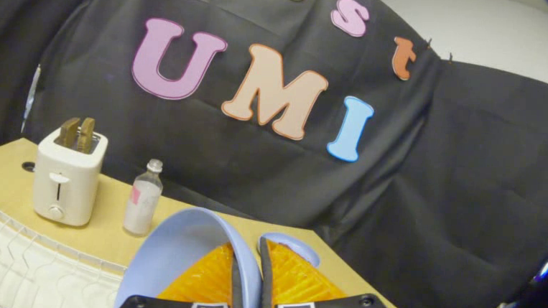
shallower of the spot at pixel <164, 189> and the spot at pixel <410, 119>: the spot at pixel <164, 189>
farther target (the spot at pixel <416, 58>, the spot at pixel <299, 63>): the spot at pixel <416, 58>
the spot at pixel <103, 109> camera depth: 65.2 centimeters
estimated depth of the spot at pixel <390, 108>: 107.3 centimeters
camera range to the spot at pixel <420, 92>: 112.5 centimeters
